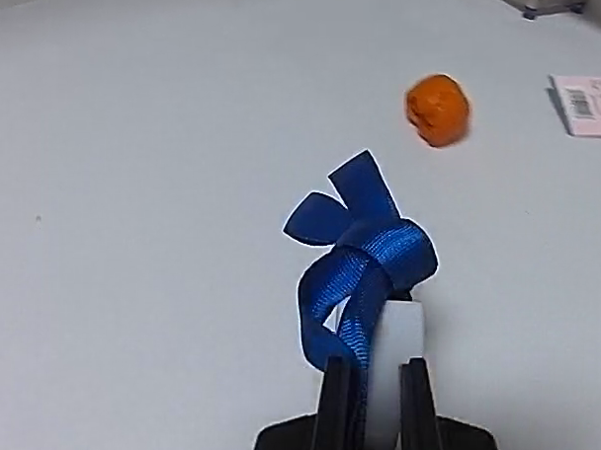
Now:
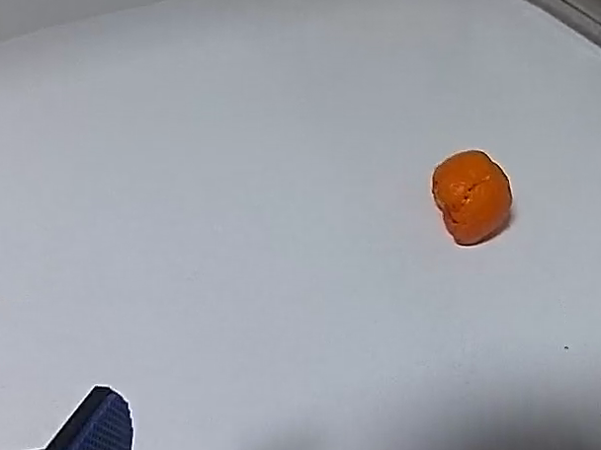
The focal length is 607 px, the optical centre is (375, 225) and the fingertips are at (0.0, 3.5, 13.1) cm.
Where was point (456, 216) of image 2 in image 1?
[431, 121]
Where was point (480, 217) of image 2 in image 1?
[449, 123]
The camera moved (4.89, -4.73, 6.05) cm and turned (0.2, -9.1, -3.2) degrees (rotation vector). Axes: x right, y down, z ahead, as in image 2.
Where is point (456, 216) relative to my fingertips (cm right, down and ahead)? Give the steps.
In image 1: (431, 121)
Lens distortion: small
With the camera's turn undone = (431, 121) rotated by (-0.2, 9.1, 3.2) degrees = (536, 126)
Parallax in y = 126 - 216 = -90 px
Pixels from centre = 126 - 225 = -99 px
Depth = (focal length · move down - pixels from centre · move ahead) / parallax = (607 · (-4.73) - (-99) · 6.05) / (-90) = (-2871.11 - (-598.95)) / (-90) = -2272.16 / (-90) = 25.2 cm
Right of the camera = (x - centre x) · depth / focal length = (456 - 375) · 25.2 / 607 = 3.4 cm
Down from the camera = (y - centre y) · depth / focal length = (216 - 225) · 25.2 / 607 = -0.4 cm
From the fingertips = (right, down, depth) - fingertips = (3.4, -0.4, 25.2) - (0.0, 3.5, 13.1) = (3.4, -3.9, 12.1) cm
Would closing now pinch that exact spot? no
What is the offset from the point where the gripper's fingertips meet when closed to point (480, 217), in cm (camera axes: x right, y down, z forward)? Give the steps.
In image 1: (449, 123)
Lens distortion: small
With the camera's turn undone = (449, 123) rotated by (-0.2, 9.1, 3.2) degrees = (555, 129)
Parallax in y = 129 - 217 = -88 px
Pixels from centre = 129 - 225 = -96 px
Depth = (focal length · move down - pixels from centre · move ahead) / parallax = (607 · (-4.73) - (-96) · 6.05) / (-88) = (-2871.11 - (-580.8)) / (-88) = -2290.31 / (-88) = 26.0 cm
Right of the camera = (x - centre x) · depth / focal length = (480 - 375) · 26.0 / 607 = 4.5 cm
Down from the camera = (y - centre y) · depth / focal length = (217 - 225) · 26.0 / 607 = -0.3 cm
From the fingertips = (right, down, depth) - fingertips = (4.5, -0.3, 26.0) - (0.0, 3.5, 13.1) = (4.5, -3.8, 12.9) cm
Would closing now pinch that exact spot? no
